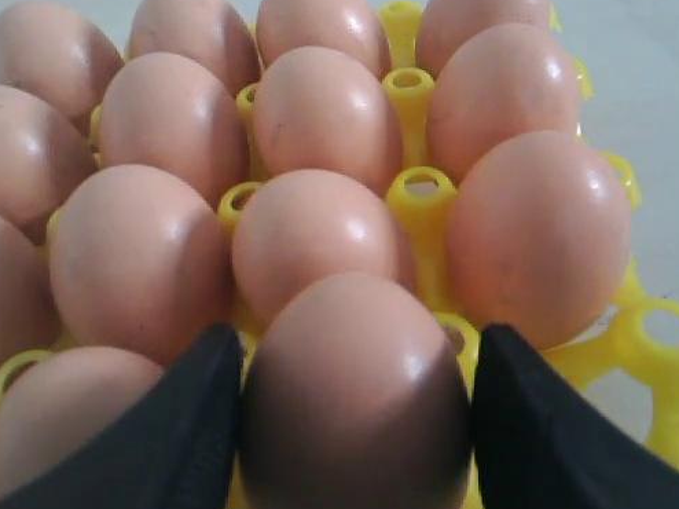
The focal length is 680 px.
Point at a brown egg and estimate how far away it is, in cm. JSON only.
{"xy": [341, 362], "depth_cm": 10.1}
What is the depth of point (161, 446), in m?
0.077
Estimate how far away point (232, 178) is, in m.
0.201
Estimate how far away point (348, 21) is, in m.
0.225
